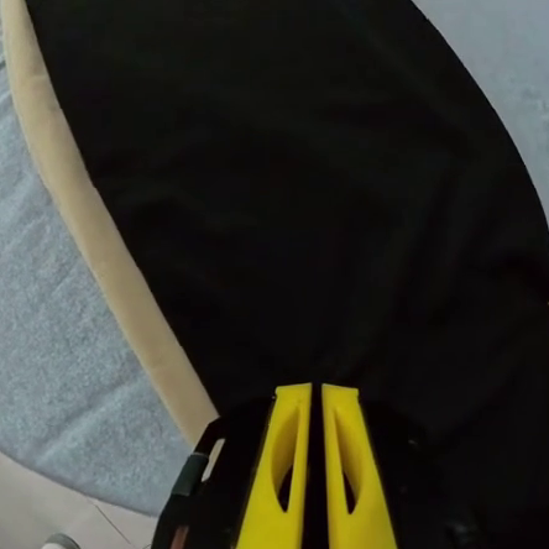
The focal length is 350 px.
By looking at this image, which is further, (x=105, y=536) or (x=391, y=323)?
(x=105, y=536)

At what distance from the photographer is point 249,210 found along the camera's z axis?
0.203 m

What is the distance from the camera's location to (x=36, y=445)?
171 millimetres

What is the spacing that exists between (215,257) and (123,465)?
0.426ft

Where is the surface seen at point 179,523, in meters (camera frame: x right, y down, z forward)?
(-0.024, 0.055, 0.064)

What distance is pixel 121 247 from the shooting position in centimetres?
17.8

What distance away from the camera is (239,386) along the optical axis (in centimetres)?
17.6

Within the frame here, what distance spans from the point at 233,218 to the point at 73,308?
0.346 feet

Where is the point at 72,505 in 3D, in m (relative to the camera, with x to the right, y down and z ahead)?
(-0.753, 0.731, 0.933)

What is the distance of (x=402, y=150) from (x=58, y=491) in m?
1.352

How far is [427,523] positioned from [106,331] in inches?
7.37

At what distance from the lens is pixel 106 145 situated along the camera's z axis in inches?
8.13

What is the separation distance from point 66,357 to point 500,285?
0.278 meters

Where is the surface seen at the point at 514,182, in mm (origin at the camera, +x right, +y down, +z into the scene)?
(176, -84, 232)

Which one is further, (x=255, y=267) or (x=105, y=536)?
(x=105, y=536)

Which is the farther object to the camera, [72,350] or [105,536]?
[105,536]

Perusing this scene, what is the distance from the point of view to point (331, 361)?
185 mm

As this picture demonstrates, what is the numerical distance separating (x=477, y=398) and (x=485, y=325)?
0.048 m

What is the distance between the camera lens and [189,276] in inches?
7.50

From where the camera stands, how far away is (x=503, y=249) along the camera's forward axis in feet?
0.705

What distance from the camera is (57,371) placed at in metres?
0.182
